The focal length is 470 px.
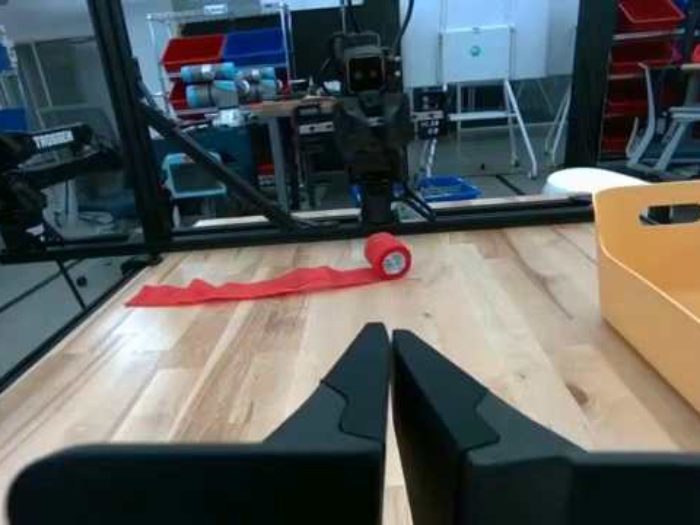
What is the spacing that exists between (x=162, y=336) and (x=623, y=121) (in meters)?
4.54

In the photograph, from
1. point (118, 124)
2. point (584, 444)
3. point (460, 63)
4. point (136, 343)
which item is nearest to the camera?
point (584, 444)

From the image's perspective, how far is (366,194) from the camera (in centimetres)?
72.9

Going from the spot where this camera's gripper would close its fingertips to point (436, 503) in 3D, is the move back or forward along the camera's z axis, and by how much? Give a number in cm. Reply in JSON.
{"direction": "back", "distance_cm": 3.9}

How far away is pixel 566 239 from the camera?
66.1cm

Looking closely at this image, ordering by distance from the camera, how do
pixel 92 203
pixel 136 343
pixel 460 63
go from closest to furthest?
pixel 136 343 < pixel 92 203 < pixel 460 63

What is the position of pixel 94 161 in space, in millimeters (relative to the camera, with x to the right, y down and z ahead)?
(-406, -161, 740)

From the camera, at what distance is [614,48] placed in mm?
3902

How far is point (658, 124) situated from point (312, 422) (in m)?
3.83

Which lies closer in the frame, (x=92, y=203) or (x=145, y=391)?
(x=145, y=391)

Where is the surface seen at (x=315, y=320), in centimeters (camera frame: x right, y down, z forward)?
(-3.7, 6.2, 50.5)

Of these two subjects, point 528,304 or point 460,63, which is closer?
point 528,304

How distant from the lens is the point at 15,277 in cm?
311.7

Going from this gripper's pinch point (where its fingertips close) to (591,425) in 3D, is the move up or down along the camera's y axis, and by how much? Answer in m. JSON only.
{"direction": "down", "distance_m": 0.094}

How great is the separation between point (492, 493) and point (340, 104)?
54.7 cm

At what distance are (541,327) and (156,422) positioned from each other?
35.2 centimetres

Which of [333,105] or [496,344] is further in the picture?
[333,105]

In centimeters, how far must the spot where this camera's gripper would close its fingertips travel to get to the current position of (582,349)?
36.4

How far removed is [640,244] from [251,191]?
52.5cm

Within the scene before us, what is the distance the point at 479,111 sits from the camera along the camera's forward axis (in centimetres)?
483.2

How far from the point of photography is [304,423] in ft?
0.20

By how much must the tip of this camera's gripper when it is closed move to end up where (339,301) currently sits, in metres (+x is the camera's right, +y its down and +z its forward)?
(-0.022, 0.025, 0.433)

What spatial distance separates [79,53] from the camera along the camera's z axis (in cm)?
417.2

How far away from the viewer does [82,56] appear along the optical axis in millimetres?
4183

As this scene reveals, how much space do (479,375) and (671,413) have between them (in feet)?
0.44

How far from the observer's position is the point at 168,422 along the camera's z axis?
1.203 ft

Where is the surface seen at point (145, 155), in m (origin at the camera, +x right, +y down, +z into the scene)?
(-0.310, -0.162, 0.708)
